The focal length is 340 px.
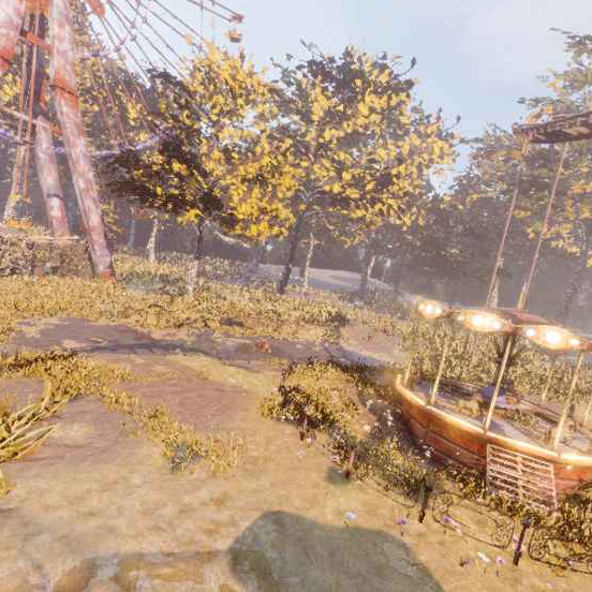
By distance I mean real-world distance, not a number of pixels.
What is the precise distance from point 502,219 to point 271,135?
44.2 metres

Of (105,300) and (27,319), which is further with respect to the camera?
(105,300)

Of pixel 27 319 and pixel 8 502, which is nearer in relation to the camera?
pixel 8 502

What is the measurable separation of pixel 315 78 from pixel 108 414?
3920 centimetres

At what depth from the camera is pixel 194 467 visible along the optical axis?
27.0 feet

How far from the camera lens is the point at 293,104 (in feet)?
122

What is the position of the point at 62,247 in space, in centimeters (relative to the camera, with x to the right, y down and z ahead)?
(-2077, -430, 3019)

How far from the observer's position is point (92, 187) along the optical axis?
1152 inches

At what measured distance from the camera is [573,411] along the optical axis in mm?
13768

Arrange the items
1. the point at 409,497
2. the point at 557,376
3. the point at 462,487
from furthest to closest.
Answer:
the point at 557,376
the point at 462,487
the point at 409,497

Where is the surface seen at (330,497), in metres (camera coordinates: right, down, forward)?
(0.85, 4.94, 8.35)

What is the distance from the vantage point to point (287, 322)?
3192cm

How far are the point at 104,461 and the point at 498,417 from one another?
13.6m

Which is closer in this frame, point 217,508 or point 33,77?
point 217,508

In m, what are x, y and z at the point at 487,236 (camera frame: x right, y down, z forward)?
(27.40, -8.46, 49.92)

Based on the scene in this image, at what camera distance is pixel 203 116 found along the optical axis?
24.8 m

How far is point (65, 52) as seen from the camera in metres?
26.5

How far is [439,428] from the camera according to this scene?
12.6 m

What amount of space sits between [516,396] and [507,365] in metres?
3.40

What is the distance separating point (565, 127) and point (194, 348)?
23.1 metres

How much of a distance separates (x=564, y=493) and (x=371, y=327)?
77.5 ft

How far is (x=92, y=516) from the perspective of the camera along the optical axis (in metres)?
6.23

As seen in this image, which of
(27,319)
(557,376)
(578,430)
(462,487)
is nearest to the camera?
(462,487)
